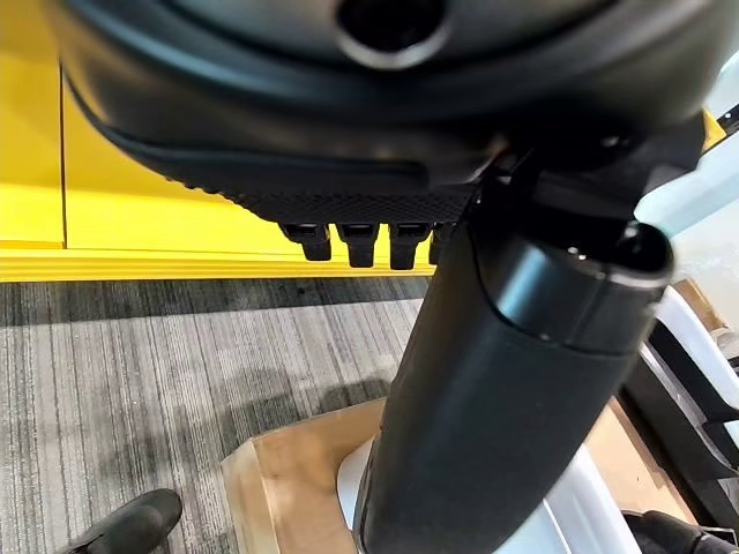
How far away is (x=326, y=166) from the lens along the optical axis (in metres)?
0.062

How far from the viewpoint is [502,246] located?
7.1 cm

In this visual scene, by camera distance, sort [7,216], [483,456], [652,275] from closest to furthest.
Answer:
[652,275] → [483,456] → [7,216]

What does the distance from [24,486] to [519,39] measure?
66.1 centimetres

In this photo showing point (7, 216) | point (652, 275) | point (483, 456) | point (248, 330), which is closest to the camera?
point (652, 275)

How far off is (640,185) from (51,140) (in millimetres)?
593

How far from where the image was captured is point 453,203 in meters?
0.081

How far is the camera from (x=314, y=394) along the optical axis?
655 millimetres

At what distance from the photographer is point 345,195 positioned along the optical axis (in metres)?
0.075

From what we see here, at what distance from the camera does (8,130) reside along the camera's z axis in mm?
392

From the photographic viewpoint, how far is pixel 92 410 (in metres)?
0.494

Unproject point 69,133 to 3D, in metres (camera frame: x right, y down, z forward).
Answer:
(-0.395, -0.197, 0.431)

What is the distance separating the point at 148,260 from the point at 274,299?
0.320 m

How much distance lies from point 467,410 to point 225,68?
8.1 cm

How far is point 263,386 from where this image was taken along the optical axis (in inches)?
24.40

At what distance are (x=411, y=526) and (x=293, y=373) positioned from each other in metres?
0.583

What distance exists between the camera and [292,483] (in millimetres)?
402

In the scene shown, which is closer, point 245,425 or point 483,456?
point 483,456

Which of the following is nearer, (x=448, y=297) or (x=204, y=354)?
(x=448, y=297)

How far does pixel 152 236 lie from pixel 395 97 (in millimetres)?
472

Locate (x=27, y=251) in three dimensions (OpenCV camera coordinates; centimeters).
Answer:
(-36.1, -4.0, 34.7)

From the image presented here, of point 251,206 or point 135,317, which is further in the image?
point 135,317

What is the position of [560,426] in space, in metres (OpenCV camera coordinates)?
(0.041, 0.032, 0.081)
